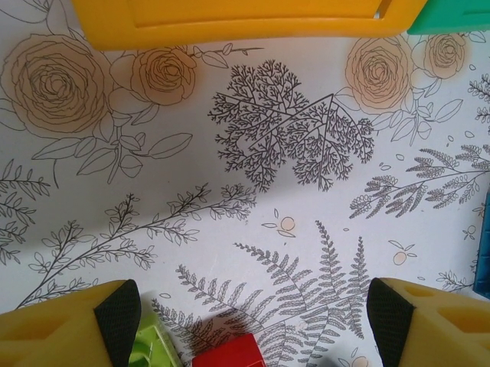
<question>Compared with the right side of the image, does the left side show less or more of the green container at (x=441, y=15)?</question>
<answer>Less.</answer>
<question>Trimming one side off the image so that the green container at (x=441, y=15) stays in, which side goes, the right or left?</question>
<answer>Left.</answer>
